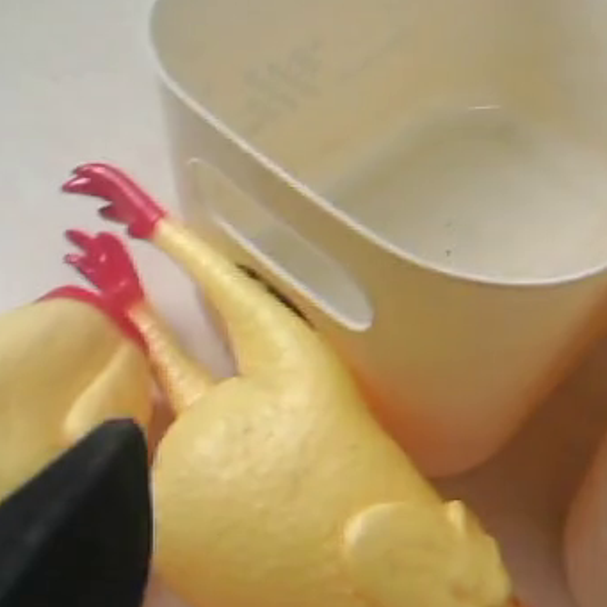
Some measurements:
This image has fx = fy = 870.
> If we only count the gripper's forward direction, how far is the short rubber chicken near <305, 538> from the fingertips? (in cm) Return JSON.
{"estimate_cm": 10.0}
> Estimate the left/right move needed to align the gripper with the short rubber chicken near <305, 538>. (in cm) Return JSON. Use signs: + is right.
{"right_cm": -2.1}
